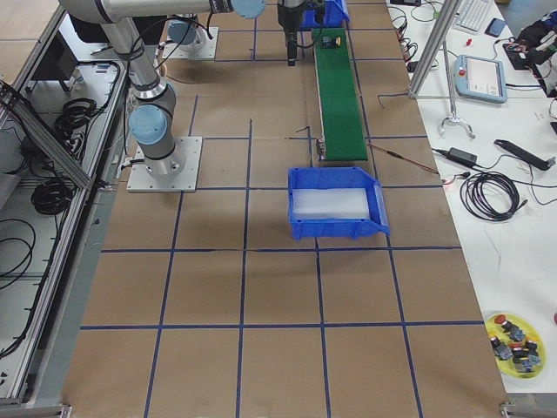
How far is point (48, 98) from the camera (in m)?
2.333
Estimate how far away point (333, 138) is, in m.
1.200
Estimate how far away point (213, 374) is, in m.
0.886
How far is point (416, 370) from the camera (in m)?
0.885
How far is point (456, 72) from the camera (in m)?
1.540
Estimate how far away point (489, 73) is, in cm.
154.9
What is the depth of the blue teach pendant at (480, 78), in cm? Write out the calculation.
Edge pixels: (454, 75), (506, 82)
True size ≈ 24.3 cm
Size in the image = sqrt((506 - 454)^2 + (82 - 75)^2) = 52 px
Focal length ≈ 320 px
Depth = focal length * true size / size in the image = 320 * 24.3 / 52 = 149.5 cm
